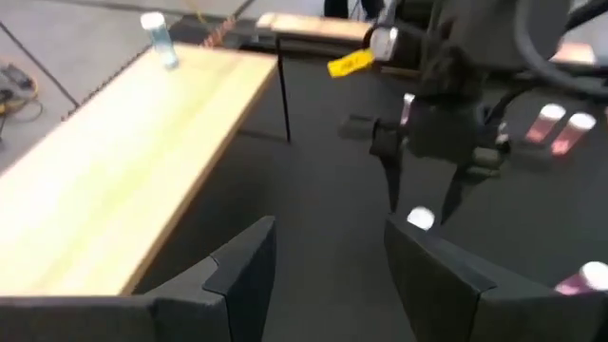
| vertical aim offset for the white cap at 153,18, gripper frame | Up: 10.7 centimeters |
| remaining gripper advance to the white cap at 153,18 | 31.9 centimeters |
| the white cap at 153,18 left/right of gripper | Left |
